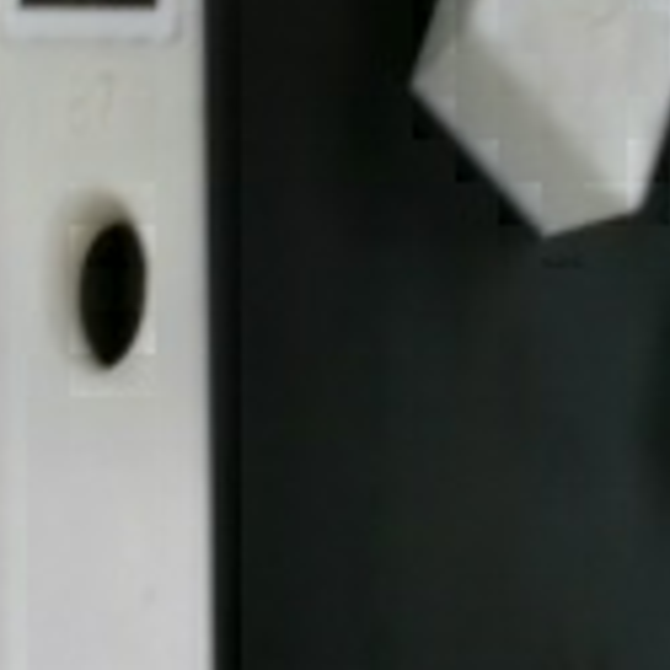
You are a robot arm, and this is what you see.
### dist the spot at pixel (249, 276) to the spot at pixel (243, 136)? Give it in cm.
1.4 cm

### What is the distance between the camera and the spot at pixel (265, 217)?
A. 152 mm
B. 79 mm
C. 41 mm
A. 152 mm

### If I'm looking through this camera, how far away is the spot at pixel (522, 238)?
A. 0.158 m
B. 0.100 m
A. 0.158 m

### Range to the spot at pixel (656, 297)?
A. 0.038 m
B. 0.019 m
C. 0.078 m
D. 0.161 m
D. 0.161 m

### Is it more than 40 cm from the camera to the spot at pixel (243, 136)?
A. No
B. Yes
A. No

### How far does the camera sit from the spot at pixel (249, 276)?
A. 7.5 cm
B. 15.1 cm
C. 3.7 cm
B. 15.1 cm

